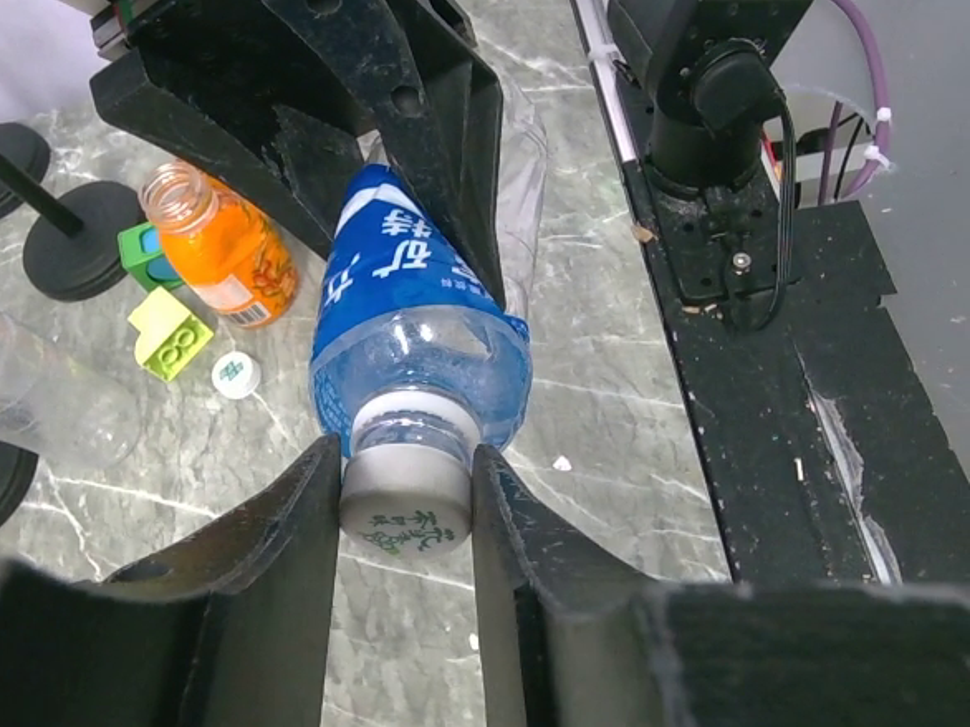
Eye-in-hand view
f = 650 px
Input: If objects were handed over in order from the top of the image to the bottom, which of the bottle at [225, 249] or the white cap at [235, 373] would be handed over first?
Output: The bottle
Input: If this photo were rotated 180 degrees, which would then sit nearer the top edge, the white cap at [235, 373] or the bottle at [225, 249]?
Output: The white cap
